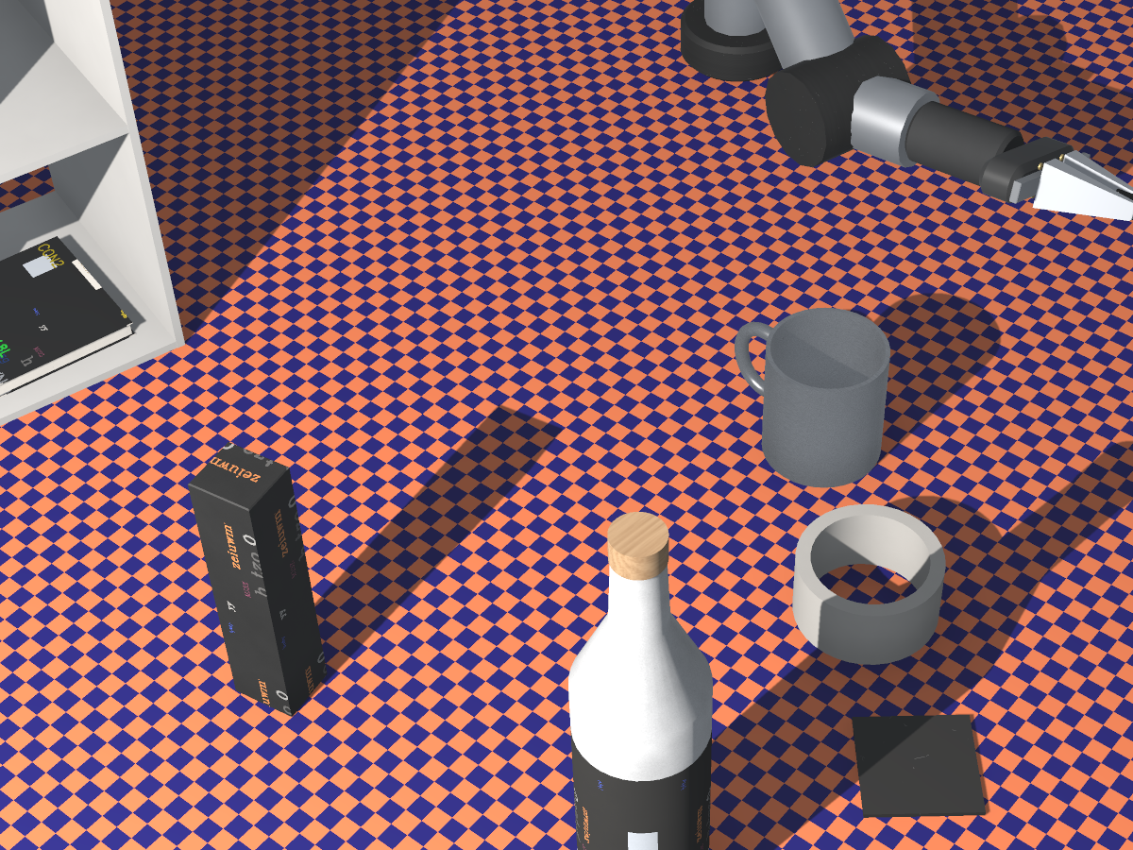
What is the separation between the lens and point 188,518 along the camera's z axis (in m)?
1.46

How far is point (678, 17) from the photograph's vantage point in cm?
186.8

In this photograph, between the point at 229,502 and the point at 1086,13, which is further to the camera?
the point at 1086,13

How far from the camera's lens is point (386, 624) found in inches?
54.57

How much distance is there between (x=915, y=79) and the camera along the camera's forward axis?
5.874ft

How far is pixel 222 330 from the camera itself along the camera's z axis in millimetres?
1597

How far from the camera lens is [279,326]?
1.60 m

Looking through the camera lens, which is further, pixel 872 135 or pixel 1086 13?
pixel 1086 13

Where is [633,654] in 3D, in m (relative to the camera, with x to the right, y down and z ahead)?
(0.034, 0.115, 1.066)

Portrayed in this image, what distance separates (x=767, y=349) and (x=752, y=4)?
0.45 metres

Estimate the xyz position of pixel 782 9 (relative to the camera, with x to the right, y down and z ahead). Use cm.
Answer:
(16.1, -31.0, 157.8)

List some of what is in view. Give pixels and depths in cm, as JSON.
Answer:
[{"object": "bottle", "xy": [640, 709], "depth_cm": 107.7}, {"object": "mug", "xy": [815, 417], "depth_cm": 141.3}]

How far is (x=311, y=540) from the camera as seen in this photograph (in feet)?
4.73

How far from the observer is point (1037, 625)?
136.6 centimetres

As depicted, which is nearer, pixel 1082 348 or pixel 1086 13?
pixel 1082 348

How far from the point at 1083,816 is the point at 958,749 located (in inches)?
3.29

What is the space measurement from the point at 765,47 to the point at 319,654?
71.3 centimetres

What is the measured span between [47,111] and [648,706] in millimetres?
655
